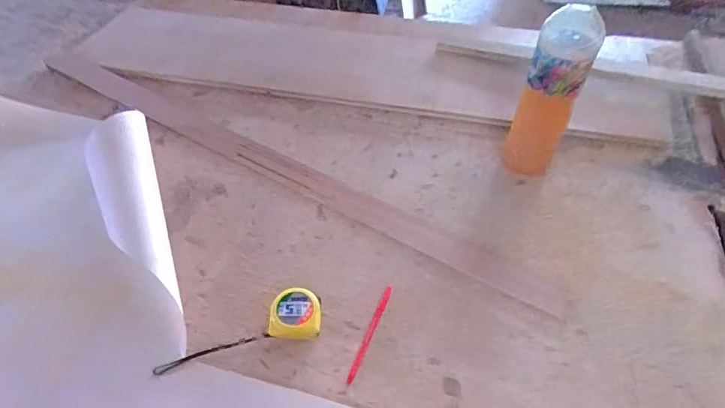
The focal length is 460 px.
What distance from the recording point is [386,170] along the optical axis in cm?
81.2

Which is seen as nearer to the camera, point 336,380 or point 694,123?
point 336,380

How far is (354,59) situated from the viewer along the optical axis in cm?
104.7

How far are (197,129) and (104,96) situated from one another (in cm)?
25.5

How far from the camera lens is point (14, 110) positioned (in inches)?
37.20

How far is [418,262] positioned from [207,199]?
1.238 ft

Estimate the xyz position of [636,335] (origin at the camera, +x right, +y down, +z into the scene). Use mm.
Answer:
(362, 174, 610)

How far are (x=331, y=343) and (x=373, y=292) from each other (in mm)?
97

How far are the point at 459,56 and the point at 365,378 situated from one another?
732mm

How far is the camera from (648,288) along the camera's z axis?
2.143 feet

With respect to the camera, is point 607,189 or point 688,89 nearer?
point 607,189

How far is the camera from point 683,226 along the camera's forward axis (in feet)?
2.346

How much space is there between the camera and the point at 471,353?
1.953 feet

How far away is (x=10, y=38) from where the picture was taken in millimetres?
1192

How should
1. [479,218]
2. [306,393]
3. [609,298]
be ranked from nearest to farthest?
1. [306,393]
2. [609,298]
3. [479,218]

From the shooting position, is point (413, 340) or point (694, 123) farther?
point (694, 123)

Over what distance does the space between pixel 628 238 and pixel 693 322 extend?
0.473 ft

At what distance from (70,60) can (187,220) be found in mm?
627

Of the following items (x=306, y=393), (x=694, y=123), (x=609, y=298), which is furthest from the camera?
(x=694, y=123)

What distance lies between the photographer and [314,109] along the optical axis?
3.102ft

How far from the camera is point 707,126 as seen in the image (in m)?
0.847

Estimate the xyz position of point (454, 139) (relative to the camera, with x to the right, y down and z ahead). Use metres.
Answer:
(0.175, -0.124, 0.878)

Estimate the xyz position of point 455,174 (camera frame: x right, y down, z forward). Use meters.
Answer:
(0.163, -0.052, 0.812)
